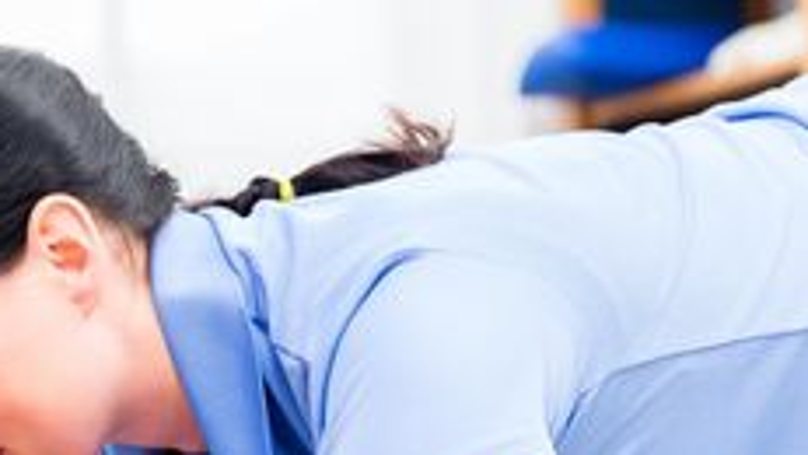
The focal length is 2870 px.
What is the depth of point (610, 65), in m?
4.641
